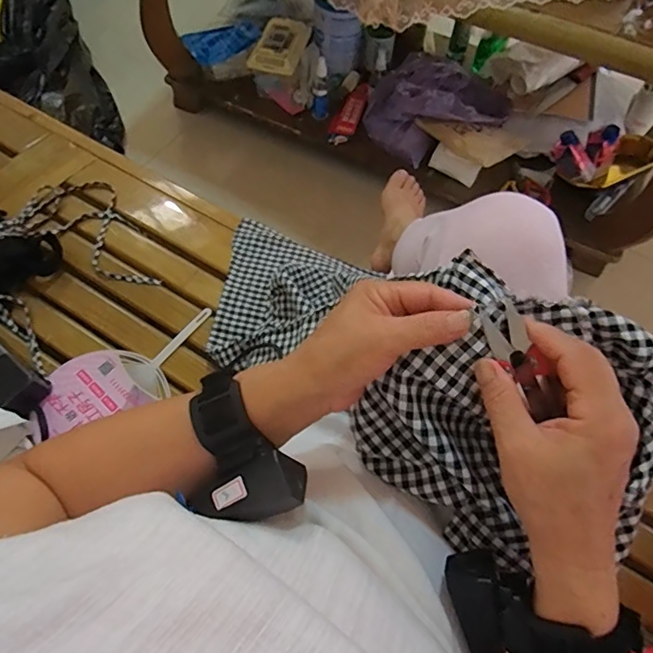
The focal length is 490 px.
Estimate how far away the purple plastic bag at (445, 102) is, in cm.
110.0
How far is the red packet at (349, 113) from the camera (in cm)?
116.0
